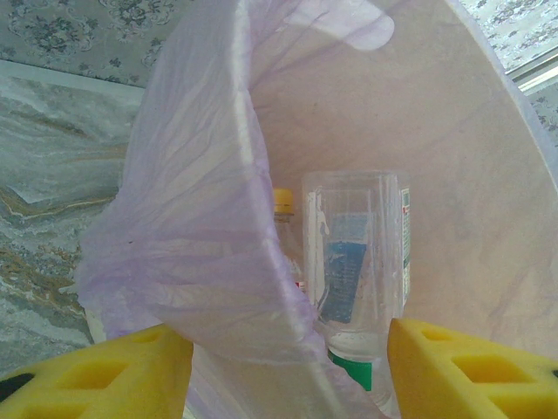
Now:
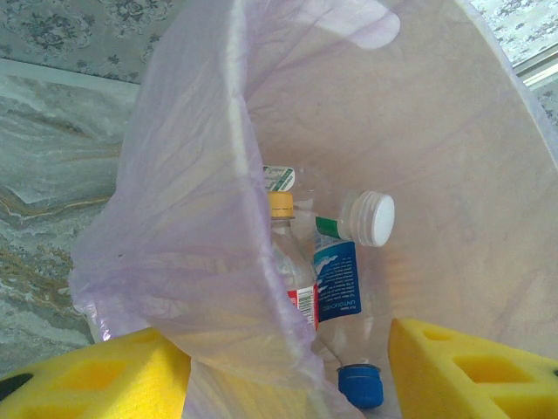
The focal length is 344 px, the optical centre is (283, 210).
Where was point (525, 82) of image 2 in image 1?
[519, 87]
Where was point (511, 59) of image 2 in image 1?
[504, 65]
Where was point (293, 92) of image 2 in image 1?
[292, 95]
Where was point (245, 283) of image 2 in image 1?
[251, 265]
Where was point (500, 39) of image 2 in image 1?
[494, 46]
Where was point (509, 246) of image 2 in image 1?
[503, 246]
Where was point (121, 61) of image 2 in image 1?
[122, 64]
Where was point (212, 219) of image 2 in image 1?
[220, 206]
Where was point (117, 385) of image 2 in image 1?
on the gripper
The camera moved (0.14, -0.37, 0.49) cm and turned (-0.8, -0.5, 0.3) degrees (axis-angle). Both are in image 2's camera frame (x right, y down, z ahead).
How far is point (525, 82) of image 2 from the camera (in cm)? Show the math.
In image 1: (519, 87)
Lens distortion: small
With the camera's turn undone = (519, 87) rotated by (0.8, 0.5, -0.3) degrees = (524, 80)
Parallax in y = 80 − 82 = -2 px, too small to triangulate
Depth ≈ 58.9 cm
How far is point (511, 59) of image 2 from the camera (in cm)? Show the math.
In image 1: (504, 65)
Lens distortion: small
With the camera's turn undone = (504, 65) rotated by (0.8, 0.5, -0.3) degrees = (509, 57)
Parallax in x = 509 − 511 = -2 px, too small to triangulate
Depth ≈ 55.7 cm
